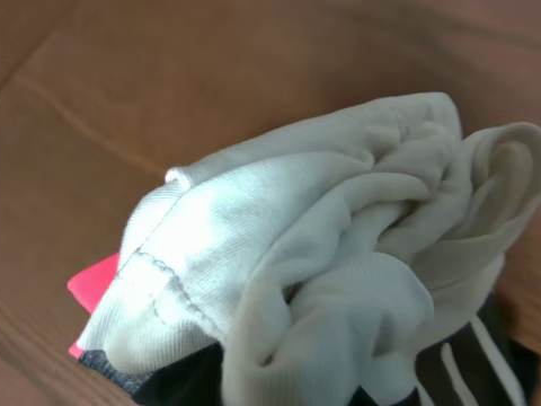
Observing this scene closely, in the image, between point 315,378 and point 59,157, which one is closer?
point 315,378

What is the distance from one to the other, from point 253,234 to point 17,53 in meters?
0.430

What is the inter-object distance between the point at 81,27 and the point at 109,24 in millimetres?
31

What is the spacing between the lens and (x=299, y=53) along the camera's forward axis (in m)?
0.353

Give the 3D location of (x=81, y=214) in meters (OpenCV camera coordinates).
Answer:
(-0.169, 0.011, 0.329)

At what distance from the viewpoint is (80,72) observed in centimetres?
37.2

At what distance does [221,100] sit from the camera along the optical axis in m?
0.347

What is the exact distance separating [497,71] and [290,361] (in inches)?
14.30

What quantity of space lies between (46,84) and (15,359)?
0.260m

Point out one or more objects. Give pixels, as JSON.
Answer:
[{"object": "white shirt", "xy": [283, 248]}]

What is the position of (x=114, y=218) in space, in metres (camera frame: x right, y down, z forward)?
(-0.138, 0.013, 0.324)

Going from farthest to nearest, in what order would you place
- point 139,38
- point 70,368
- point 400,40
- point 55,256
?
1. point 139,38
2. point 400,40
3. point 55,256
4. point 70,368

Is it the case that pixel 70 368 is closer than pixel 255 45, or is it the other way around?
pixel 70 368

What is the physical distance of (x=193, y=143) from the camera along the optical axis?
1.107 ft

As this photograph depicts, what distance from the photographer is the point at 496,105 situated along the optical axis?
1.045 ft

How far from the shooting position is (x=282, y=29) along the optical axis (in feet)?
1.188

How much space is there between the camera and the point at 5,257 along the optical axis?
0.324 meters

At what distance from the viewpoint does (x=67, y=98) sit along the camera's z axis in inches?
14.36
